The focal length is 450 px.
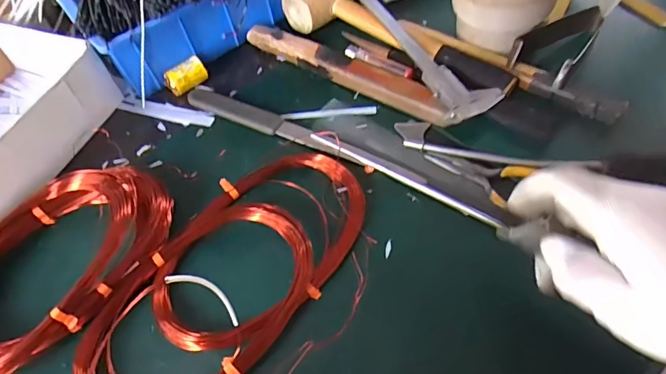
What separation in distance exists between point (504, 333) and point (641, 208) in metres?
0.167

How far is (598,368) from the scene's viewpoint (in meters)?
0.306

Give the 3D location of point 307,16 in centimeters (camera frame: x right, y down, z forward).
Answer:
(-3.1, -20.5, 53.6)

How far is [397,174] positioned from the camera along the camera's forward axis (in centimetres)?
42.5

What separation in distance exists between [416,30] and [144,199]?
0.349 meters

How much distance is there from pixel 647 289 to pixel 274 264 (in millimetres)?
285

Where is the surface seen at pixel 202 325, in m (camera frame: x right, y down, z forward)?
(-0.109, 0.116, 0.372)

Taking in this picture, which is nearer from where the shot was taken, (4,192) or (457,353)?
(457,353)

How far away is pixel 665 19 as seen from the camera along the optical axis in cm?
50.5

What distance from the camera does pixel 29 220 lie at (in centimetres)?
42.7

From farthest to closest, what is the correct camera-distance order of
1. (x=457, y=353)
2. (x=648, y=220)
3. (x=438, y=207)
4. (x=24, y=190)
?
(x=24, y=190), (x=438, y=207), (x=457, y=353), (x=648, y=220)

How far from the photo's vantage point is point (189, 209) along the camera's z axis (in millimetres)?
426

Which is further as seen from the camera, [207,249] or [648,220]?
[207,249]

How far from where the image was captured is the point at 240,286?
40.3cm

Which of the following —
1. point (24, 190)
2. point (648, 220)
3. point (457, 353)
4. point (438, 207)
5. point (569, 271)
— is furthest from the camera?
point (24, 190)

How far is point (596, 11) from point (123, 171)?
519 mm

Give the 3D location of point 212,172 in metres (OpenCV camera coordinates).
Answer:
(-0.122, -0.015, 0.450)

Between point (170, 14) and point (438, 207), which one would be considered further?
point (170, 14)

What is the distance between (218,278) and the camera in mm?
401

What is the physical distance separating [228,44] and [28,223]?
299 mm

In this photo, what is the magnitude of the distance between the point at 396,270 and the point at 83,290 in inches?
10.16

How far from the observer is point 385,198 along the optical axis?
1.349ft

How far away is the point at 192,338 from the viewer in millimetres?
366
